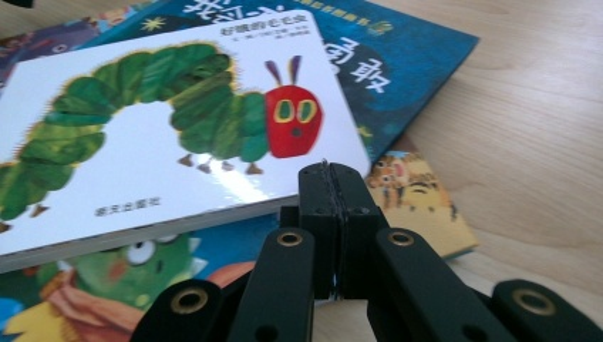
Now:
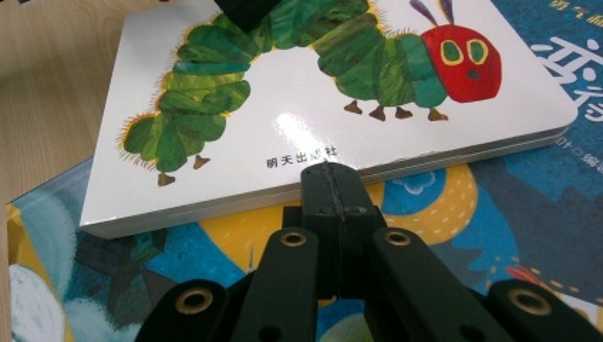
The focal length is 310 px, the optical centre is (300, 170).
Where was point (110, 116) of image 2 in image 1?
out of view
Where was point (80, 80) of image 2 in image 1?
out of view
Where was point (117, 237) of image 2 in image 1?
out of view
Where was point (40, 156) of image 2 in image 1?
out of view
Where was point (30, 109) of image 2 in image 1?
out of view
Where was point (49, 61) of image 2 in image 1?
out of view
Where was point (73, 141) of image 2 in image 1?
out of view
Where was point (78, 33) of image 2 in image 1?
out of view
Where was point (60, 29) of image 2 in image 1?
out of view
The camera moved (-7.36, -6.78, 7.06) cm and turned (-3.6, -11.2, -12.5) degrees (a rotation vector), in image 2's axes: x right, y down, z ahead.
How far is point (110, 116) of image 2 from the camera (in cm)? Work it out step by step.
In image 1: out of view, so can't triangulate
Depth by eye ≈ 12.5 cm
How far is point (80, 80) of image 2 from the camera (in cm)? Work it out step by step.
In image 1: out of view, so can't triangulate
Depth by eye ≈ 23.2 cm
